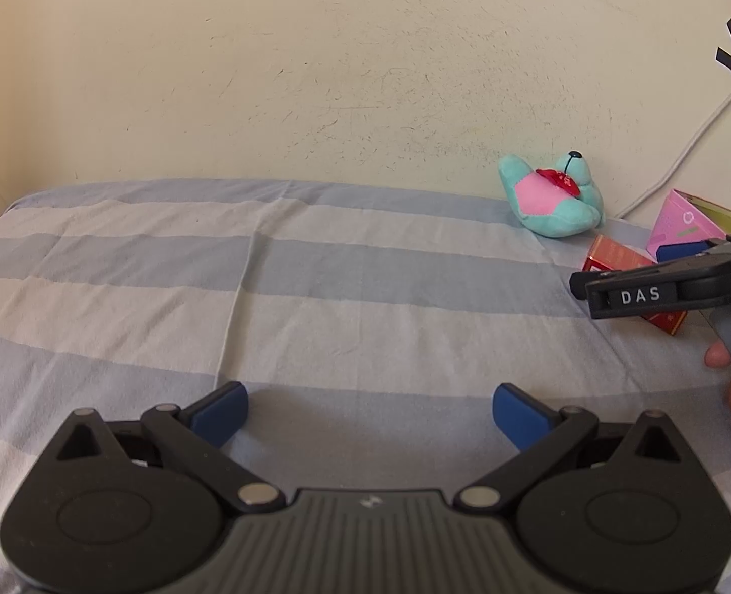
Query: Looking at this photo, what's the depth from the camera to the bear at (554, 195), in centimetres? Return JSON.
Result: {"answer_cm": 26.4}
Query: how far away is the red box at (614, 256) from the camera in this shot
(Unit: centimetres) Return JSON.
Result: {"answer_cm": 23.3}
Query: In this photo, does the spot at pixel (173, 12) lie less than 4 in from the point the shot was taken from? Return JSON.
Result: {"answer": false}
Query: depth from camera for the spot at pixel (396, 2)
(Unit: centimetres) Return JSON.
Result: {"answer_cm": 24.1}
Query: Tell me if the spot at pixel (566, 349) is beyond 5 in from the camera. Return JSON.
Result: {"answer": true}
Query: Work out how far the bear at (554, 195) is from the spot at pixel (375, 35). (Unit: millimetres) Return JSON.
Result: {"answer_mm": 198}
